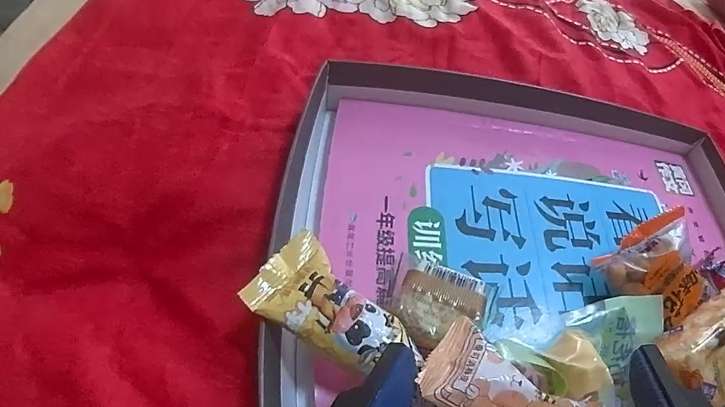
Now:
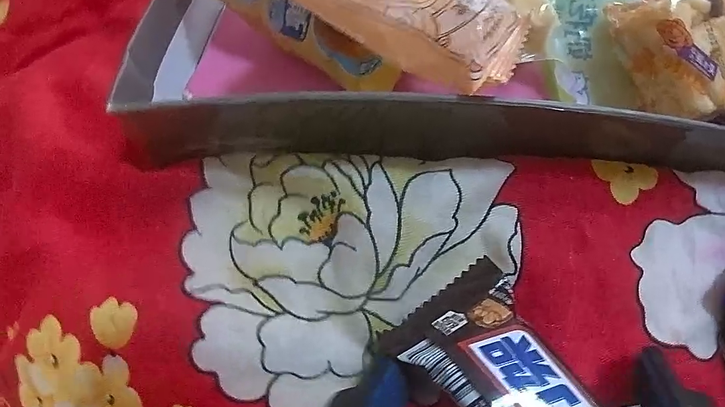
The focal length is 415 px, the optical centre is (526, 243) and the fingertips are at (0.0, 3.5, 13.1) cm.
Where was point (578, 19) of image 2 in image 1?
[620, 354]
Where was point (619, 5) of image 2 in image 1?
[651, 345]
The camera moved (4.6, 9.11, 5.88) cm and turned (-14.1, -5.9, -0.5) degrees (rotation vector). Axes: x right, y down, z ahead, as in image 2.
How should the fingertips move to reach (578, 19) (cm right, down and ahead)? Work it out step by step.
Same point in image 1: (620, 354)
Lens distortion: too large to triangulate
Depth ≈ 13.9 cm
Right of the camera ≈ 2.0 cm
Down from the camera ≈ -8.5 cm
From the fingertips = (right, down, depth) - fingertips = (2.0, -8.5, 13.9) - (0.0, 3.5, 13.1) = (2.0, -12.0, 0.8) cm
Between the fingers? no
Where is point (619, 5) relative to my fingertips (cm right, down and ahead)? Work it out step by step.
Same point in image 1: (651, 345)
Lens distortion: too large to triangulate
Depth ≈ 12.8 cm
Right of the camera ≈ 3.3 cm
Down from the camera ≈ -8.6 cm
From the fingertips = (right, down, depth) - fingertips = (3.3, -8.6, 12.8) - (0.0, 3.5, 13.1) = (3.3, -12.1, -0.3) cm
Between the fingers? no
